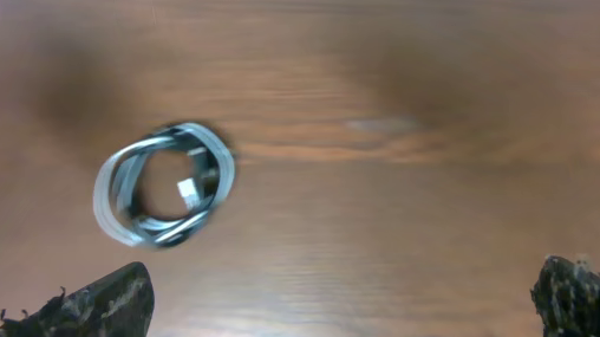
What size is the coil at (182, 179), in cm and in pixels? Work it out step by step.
Physical size ~ 16.2 cm
Endpoints: (98, 223), (230, 155)
Apparent size = sqrt((230 - 98)**2 + (223 - 155)**2) = 148 px
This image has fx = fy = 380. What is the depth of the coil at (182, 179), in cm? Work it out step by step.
Depth = focal length * physical size / apparent size = 380 * 16.2 / 148 = 41.6 cm
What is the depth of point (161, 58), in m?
0.463
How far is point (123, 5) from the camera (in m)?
0.481
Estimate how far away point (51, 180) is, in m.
0.427
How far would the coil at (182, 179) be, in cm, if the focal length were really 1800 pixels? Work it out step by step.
Depth = focal length * physical size / apparent size = 1800 * 16.2 / 148 = 197.0 cm
